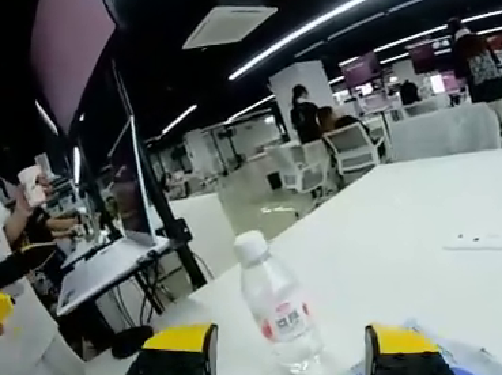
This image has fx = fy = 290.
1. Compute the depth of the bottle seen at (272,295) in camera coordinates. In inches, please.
10.5 inches.
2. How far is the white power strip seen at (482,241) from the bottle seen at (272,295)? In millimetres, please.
356 millimetres.
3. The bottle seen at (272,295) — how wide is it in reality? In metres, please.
0.056 metres.
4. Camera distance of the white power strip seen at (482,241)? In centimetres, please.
39.0 centimetres.
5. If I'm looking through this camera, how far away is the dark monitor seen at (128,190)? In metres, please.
0.565 metres.
